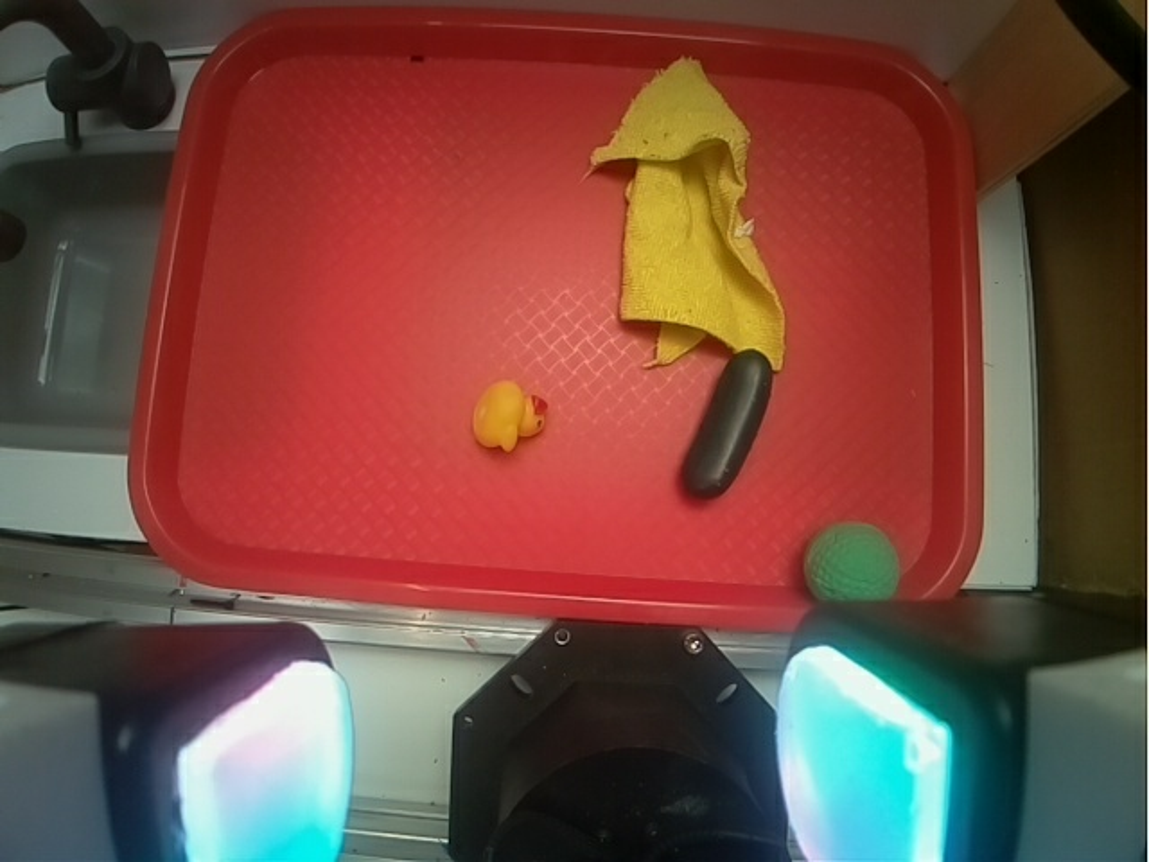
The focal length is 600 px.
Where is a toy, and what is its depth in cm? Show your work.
Location: (508, 417)
Endpoints: (473, 416), (544, 416)
Size in the image = 544 - 473 = 71 px
True size: about 3.3 cm
Depth = focal length * true size / size in the image = 600 * 3.3 / 71 = 27.9 cm
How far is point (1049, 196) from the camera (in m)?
0.282
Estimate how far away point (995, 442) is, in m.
0.290
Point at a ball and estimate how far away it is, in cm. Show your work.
Location: (848, 562)
Endpoints: (803, 562), (898, 562)
Size in the image = 898 - 803 = 95 px
True size: about 4.2 cm
Depth = focal length * true size / size in the image = 600 * 4.2 / 95 = 26.5 cm
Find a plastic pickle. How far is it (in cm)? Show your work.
Location: (727, 422)
Endpoints: (698, 498), (760, 354)
Size in the image = sqrt((760 - 698)^2 + (498 - 354)^2) = 157 px
True size: about 7.2 cm
Depth = focal length * true size / size in the image = 600 * 7.2 / 157 = 27.5 cm
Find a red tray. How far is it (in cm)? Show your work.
Location: (324, 270)
Endpoints: (154, 288), (978, 344)
Size in the image = sqrt((978 - 154)^2 + (344 - 288)^2) = 826 px
True size: about 40.5 cm
Depth = focal length * true size / size in the image = 600 * 40.5 / 826 = 29.4 cm
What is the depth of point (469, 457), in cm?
28.8
